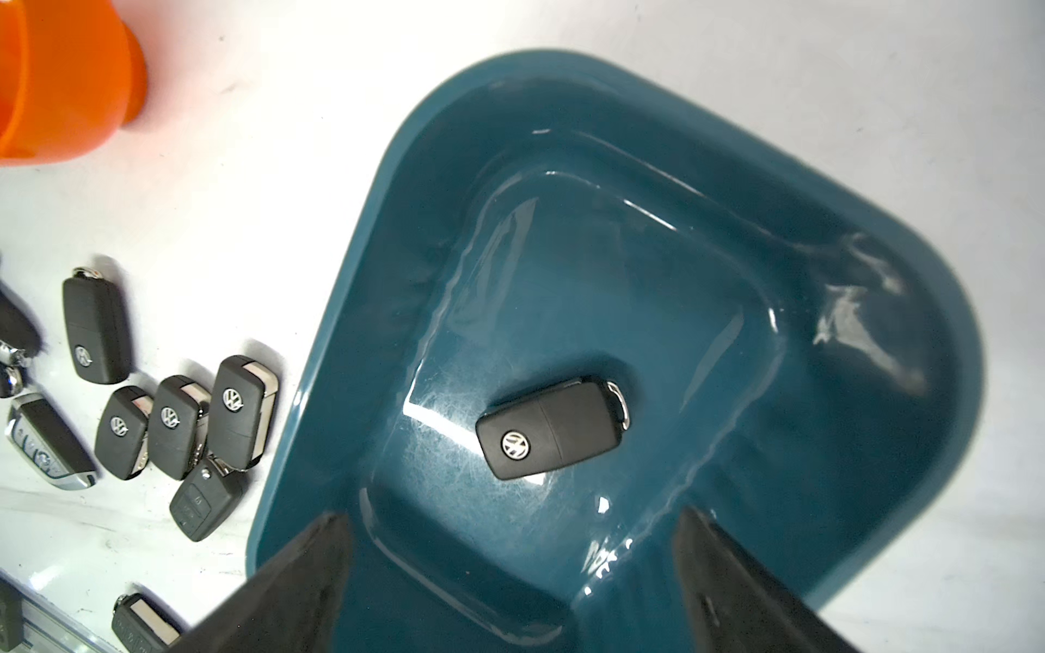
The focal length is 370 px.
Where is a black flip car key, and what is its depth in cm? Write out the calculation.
Pixel: (179, 404)
Edges: (168, 474), (188, 377)
Size in the image = sqrt((188 - 168)^2 + (474 - 377)^2) = 99 px
Physical size ≈ 6.4 cm
Depth = focal length * physical size / size in the image = 370 * 6.4 / 99 = 23.9 cm
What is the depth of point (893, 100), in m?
0.127
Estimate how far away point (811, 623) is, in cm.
6.0
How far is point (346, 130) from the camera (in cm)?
17.8
